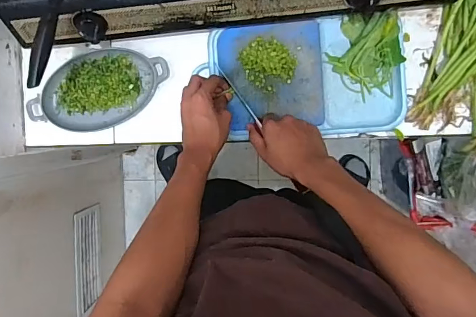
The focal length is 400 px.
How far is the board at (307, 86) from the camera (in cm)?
65.4
